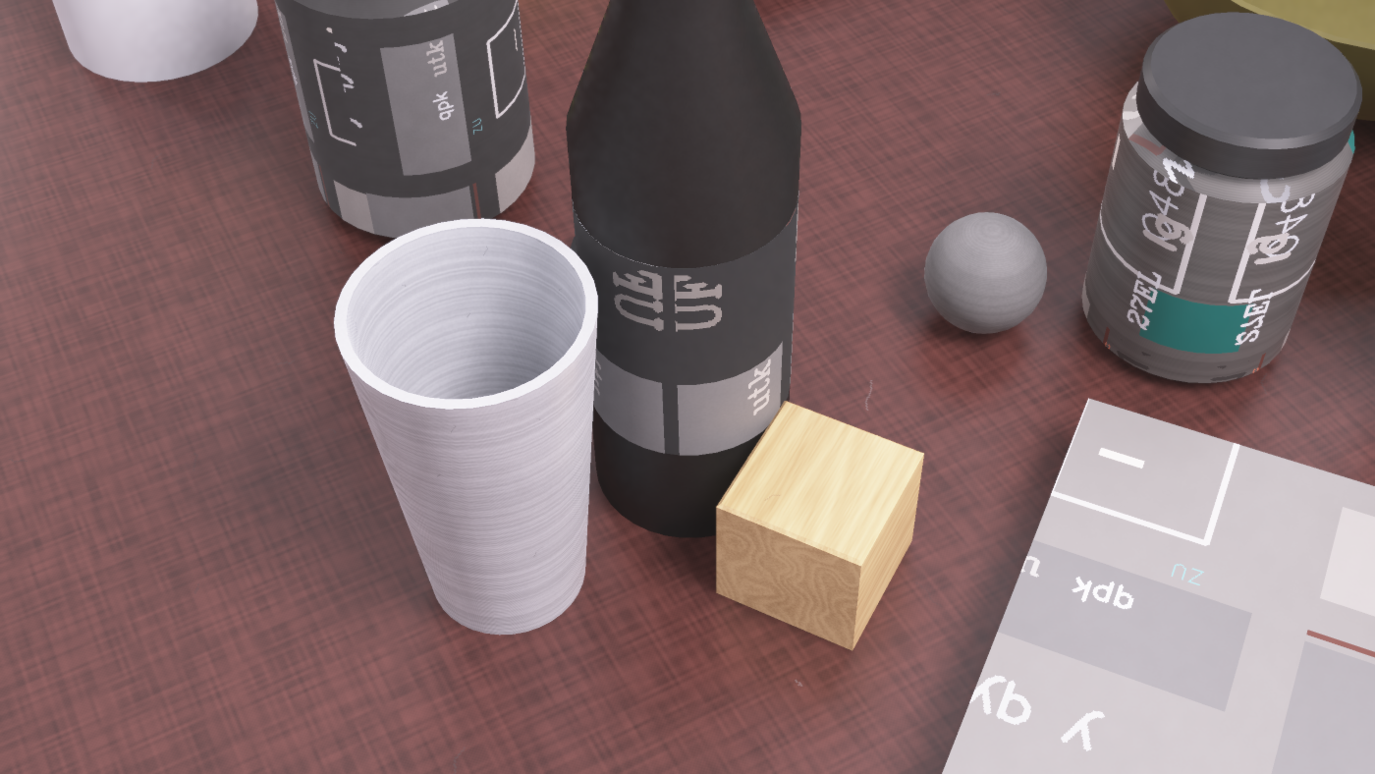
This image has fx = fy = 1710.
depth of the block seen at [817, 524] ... 46.9 cm
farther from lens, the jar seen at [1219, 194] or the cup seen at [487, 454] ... the jar
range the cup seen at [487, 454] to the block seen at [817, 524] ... 9.8 cm
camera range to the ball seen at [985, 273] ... 54.5 cm
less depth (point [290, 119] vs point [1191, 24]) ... point [1191, 24]
